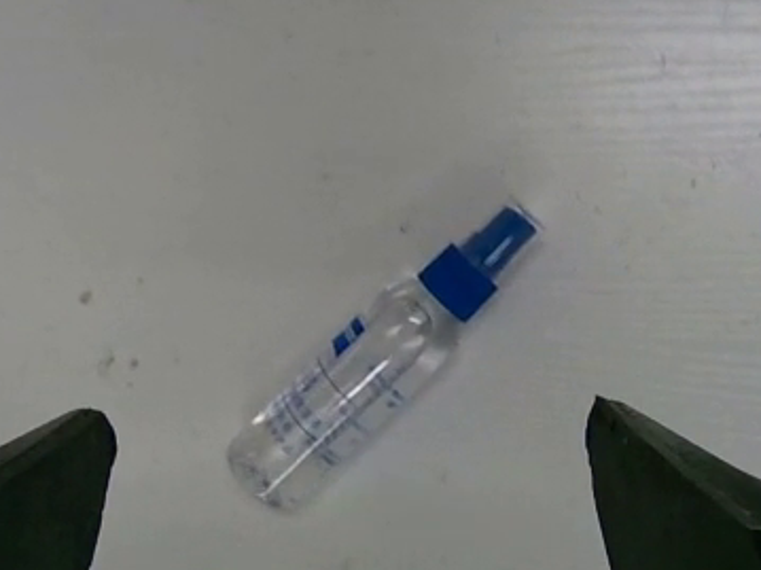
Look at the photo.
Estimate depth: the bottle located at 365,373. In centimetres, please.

It's 27.0 cm away.

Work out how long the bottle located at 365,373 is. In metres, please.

0.131 m.

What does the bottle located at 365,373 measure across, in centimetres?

3.2 cm wide.

